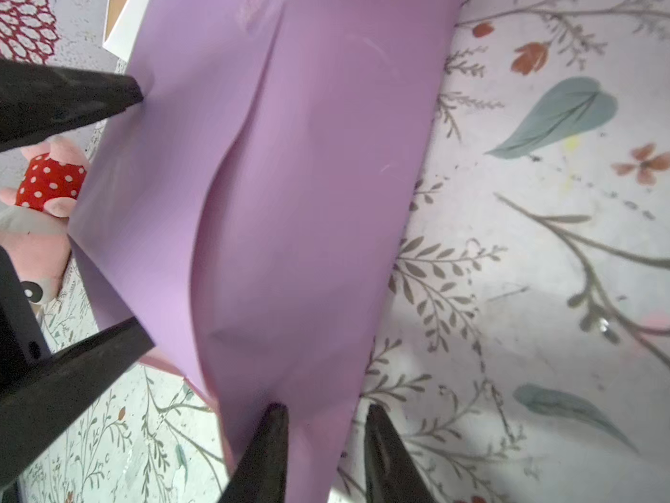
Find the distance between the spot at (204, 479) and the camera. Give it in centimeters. Depth: 16.5 cm.
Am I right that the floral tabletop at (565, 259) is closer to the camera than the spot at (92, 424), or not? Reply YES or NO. YES
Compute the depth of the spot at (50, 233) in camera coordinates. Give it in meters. That's 0.403 m.
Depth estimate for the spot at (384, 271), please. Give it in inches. Close to 4.5 in.
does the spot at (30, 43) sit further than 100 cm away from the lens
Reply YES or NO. NO
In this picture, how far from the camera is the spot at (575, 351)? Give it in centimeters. It's 8.8 cm away.
